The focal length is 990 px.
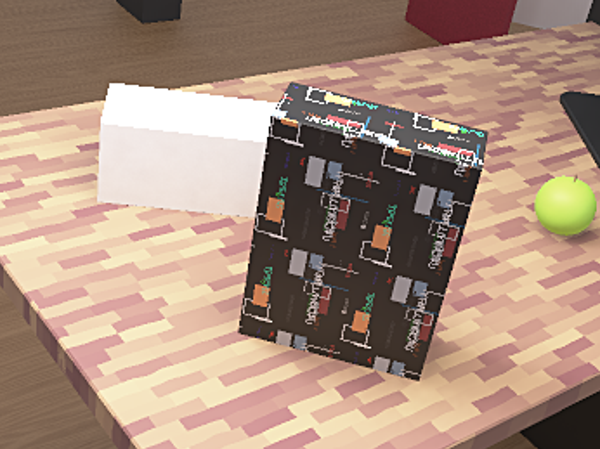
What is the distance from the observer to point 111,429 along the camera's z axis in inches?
30.14

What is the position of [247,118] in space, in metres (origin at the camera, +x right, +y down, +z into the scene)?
(-0.052, -0.104, 0.989)

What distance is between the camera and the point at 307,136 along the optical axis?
74.0 centimetres

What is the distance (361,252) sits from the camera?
2.566ft

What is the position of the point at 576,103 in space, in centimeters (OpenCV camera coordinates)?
(37.6, -16.5, 134.2)

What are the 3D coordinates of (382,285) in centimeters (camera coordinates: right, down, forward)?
(6.6, 4.9, 79.4)

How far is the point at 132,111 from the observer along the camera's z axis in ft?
3.164

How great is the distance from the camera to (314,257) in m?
0.795

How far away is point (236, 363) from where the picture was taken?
0.823 m

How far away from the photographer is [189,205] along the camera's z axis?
3.260 ft

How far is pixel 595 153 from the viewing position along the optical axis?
1.227 meters

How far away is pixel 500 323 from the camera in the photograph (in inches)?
36.32

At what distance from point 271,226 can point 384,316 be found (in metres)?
0.119

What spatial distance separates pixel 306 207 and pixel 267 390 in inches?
6.06
